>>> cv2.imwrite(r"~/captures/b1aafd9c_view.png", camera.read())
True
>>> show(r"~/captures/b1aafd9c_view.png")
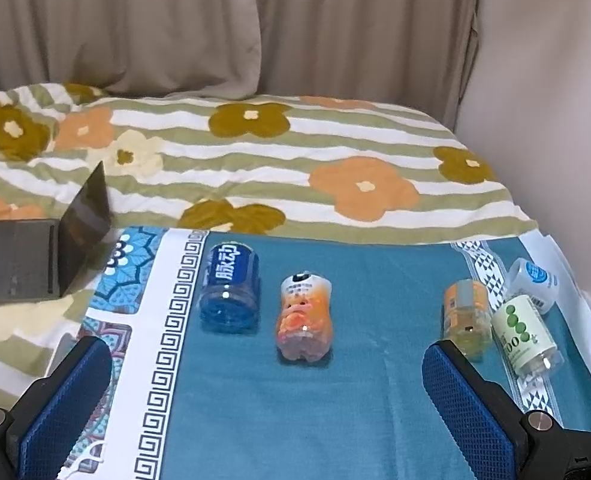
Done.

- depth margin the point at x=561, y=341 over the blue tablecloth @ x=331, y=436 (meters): 0.09
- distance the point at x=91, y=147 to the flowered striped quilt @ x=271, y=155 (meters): 0.56
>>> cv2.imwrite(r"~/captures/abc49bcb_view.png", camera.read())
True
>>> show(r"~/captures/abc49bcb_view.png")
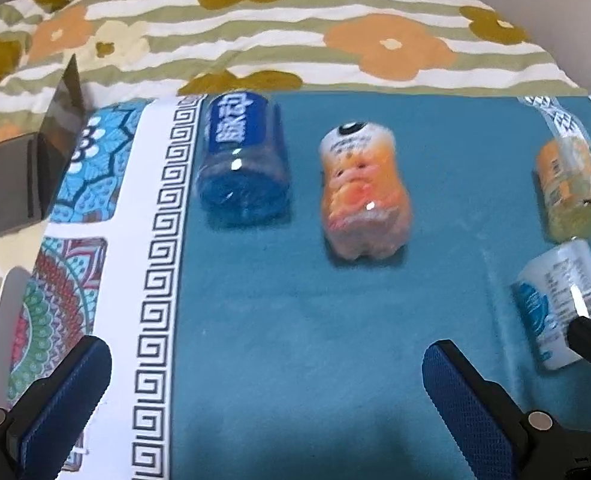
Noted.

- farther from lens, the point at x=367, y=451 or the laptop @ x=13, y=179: laptop @ x=13, y=179
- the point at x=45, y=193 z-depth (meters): 0.53
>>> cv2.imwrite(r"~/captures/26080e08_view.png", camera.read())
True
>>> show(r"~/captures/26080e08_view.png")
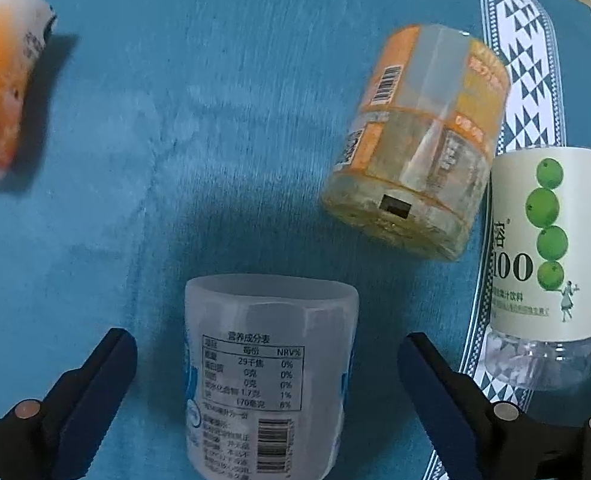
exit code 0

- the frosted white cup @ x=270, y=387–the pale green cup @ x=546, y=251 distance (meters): 0.12
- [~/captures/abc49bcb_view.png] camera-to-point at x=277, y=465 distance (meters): 0.19
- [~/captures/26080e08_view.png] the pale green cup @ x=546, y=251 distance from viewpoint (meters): 0.13
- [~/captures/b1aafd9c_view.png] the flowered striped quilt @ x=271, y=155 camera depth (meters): 1.01
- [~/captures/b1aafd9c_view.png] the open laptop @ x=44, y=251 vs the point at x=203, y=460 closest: point at x=203, y=460
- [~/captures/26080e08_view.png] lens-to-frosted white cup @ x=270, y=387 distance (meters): 0.10
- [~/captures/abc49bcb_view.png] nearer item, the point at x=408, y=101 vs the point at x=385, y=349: point at x=385, y=349
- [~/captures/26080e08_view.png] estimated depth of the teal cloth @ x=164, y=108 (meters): 0.15
